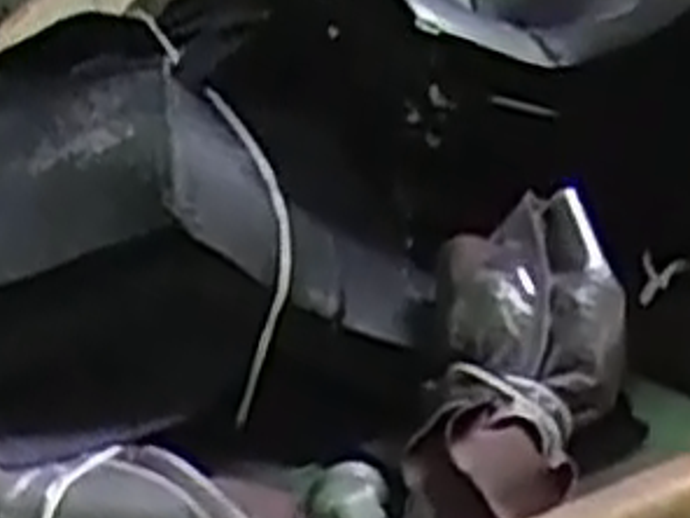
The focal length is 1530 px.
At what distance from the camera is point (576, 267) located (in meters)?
0.551

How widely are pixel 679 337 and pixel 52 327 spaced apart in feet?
0.804

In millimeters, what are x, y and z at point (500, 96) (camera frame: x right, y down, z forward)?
(60, -62, 587)

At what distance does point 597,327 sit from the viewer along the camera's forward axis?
0.537 m

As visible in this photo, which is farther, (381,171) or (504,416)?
(381,171)

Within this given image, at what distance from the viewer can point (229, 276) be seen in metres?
0.543

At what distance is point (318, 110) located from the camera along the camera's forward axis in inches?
23.45

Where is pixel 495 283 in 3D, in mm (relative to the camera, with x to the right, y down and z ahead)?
(54, 9, 543)

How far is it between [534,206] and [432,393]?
0.084 metres

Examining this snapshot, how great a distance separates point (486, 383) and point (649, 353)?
0.356ft

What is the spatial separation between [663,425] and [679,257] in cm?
7.0

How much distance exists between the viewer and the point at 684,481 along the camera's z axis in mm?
515

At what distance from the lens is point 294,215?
1.844 feet

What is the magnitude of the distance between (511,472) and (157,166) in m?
0.161

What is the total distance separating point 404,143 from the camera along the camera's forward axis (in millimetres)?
599

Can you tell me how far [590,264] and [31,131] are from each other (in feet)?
0.715

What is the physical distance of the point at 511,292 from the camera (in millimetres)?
538

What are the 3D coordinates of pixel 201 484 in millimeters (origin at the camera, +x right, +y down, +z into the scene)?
(-48, 75, 514)

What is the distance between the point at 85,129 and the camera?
0.574 metres

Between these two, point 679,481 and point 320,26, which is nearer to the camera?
point 679,481

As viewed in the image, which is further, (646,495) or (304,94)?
(304,94)
